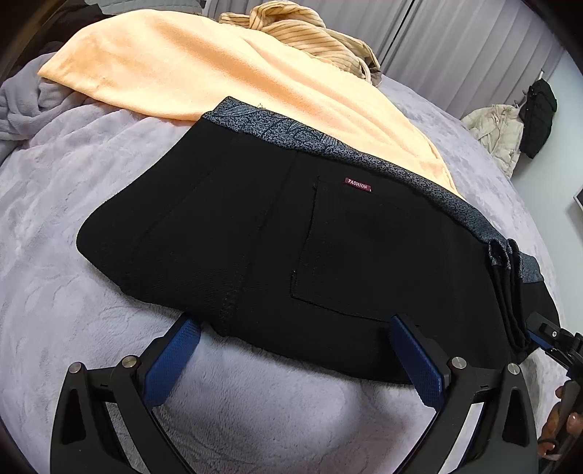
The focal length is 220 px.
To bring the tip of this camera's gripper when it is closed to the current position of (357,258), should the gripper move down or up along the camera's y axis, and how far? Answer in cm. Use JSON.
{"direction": "up", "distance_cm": 2.9}

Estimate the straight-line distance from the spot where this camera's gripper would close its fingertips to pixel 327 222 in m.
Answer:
0.061

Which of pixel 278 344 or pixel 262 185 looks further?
pixel 262 185

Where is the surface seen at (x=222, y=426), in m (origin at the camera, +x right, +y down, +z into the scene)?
(-0.032, 0.081, 0.076)

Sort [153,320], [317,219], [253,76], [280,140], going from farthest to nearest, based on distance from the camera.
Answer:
[253,76] > [280,140] > [317,219] > [153,320]

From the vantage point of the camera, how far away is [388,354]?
103 millimetres

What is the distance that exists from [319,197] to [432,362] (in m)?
0.129

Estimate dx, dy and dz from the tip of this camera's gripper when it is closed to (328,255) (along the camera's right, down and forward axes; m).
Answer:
(0.022, -0.031, 0.003)

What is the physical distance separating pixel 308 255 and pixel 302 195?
51 mm

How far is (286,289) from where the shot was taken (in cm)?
11.4

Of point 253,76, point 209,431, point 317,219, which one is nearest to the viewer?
point 209,431

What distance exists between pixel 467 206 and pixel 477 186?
23.1 cm

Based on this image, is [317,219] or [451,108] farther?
[451,108]

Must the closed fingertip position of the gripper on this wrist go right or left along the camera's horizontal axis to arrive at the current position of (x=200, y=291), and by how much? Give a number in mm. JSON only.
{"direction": "left", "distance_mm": 43}

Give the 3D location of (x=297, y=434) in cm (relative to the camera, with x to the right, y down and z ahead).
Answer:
(0.3, 8.8, 8.1)

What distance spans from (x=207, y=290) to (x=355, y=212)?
116mm

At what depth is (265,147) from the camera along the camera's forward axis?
16.6cm

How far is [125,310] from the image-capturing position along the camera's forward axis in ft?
0.306

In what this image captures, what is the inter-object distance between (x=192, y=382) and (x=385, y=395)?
0.336 feet

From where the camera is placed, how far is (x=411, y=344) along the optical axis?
0.080m

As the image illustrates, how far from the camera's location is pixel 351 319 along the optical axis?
0.110 metres

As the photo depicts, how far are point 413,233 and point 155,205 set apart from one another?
18.9cm

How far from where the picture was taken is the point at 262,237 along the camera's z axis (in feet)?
0.427

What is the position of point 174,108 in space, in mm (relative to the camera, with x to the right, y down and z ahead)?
(-132, -157, 191)

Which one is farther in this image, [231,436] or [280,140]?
[280,140]

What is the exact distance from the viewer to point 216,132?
0.531ft

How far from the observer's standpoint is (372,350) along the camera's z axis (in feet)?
0.339
